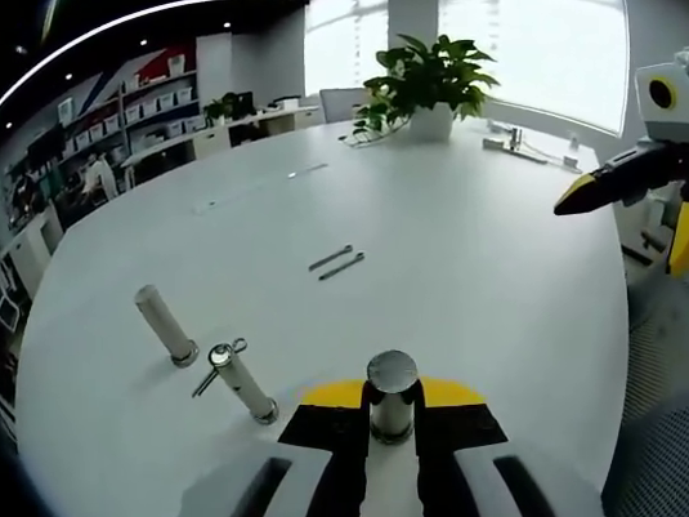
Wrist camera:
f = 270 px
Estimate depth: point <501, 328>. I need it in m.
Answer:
approximately 0.179 m
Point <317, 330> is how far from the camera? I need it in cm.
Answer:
approximately 20.0 cm
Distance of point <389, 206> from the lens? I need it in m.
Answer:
approximately 0.367 m
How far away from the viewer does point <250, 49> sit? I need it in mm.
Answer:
approximately 3863 mm
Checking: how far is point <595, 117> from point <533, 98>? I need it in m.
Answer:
approximately 0.562 m
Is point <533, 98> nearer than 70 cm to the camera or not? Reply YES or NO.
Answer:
NO
